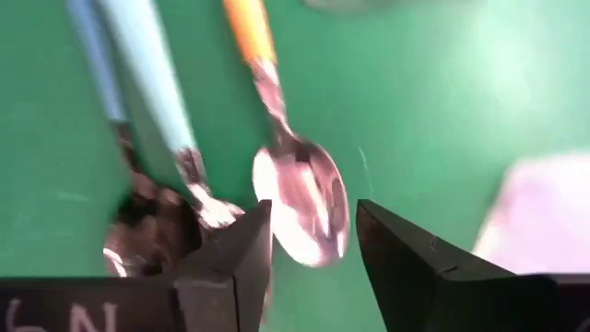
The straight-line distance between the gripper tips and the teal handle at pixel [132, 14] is 0.115 m.
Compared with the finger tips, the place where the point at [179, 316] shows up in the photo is lower.
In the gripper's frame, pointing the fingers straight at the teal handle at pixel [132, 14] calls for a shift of 0.079 m left and 0.071 m up.
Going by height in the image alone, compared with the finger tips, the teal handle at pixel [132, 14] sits higher.
